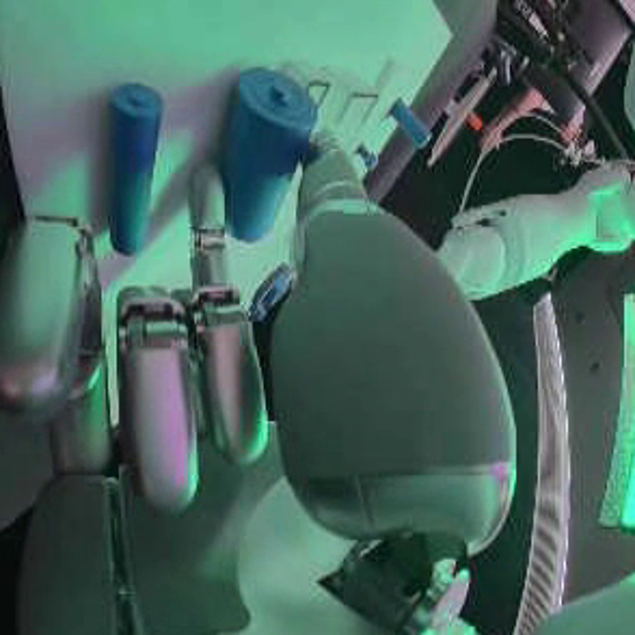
camera depth of the thinner blue cylinder ... 6 cm
distance from camera to the spot at pixel x=394, y=11 ... 14 cm
viewer distance to the spot at pixel x=165, y=141 ... 9 cm
